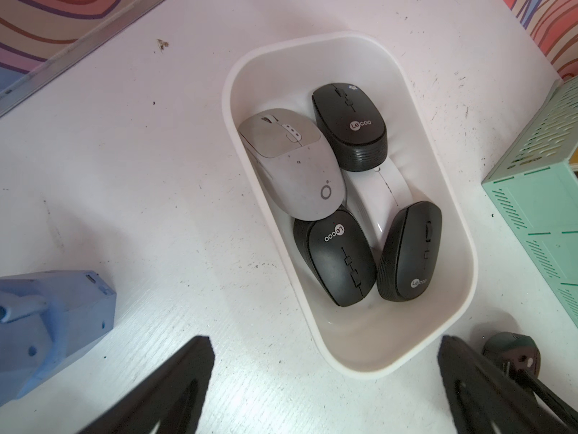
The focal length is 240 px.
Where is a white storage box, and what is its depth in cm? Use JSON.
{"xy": [333, 58], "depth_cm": 22.4}
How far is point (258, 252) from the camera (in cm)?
22.5
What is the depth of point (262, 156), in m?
0.19
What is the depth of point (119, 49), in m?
0.21
